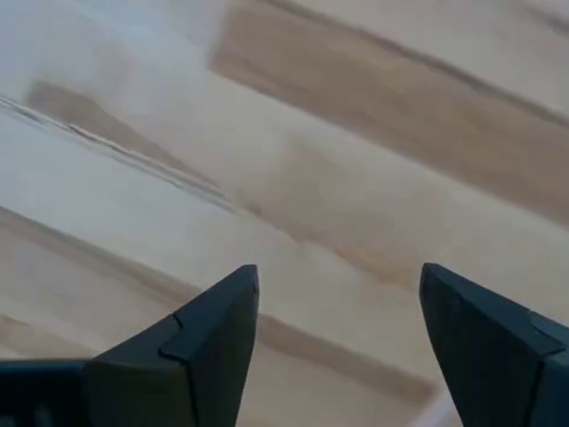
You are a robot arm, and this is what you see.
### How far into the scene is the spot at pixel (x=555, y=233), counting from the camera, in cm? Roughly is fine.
18 cm

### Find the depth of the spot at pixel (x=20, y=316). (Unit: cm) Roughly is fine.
18 cm

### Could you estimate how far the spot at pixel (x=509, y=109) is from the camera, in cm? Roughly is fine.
17 cm

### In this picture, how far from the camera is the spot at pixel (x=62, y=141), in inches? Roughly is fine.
7 in

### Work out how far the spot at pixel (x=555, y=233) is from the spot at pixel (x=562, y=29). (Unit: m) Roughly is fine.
0.10 m

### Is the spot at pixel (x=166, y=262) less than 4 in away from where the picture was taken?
no

